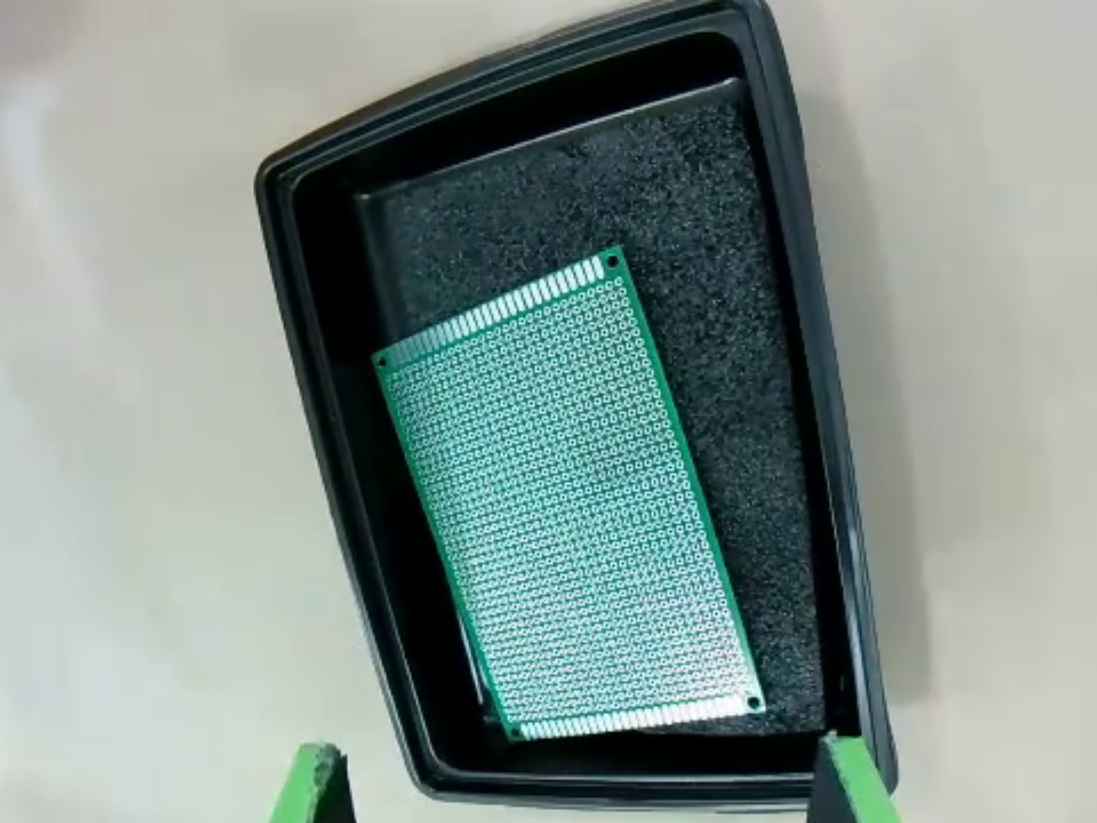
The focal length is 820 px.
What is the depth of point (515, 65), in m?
0.166
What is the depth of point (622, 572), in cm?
21.0
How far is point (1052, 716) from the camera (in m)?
0.188
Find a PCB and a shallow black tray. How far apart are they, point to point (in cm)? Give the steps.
PCB: pixel (565, 508), depth ≈ 21.2 cm
Shallow black tray: pixel (327, 444), depth ≈ 21.3 cm
Offset in the image plane ≈ 6.6 cm
Depth offset = 21.3 - 21.2 = 0.1 cm
Distance = √(offset in the image plane² + depth offset²) = √(6.6² + 0.1²) = 6.6 cm
